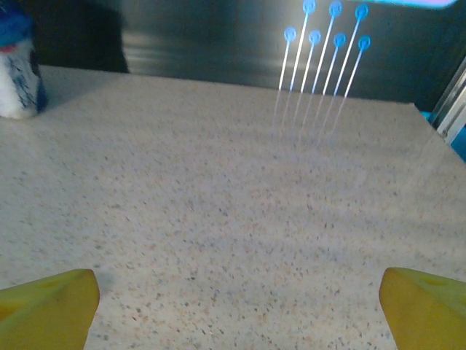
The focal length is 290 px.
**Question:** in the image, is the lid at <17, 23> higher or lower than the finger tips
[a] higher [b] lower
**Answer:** [a] higher

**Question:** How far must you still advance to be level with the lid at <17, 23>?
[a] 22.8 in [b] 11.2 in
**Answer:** [b] 11.2 in

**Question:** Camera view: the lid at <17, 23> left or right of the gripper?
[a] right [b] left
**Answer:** [b] left

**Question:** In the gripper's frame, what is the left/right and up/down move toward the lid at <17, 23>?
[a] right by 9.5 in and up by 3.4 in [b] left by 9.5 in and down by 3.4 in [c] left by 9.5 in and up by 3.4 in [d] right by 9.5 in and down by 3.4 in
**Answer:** [c] left by 9.5 in and up by 3.4 in

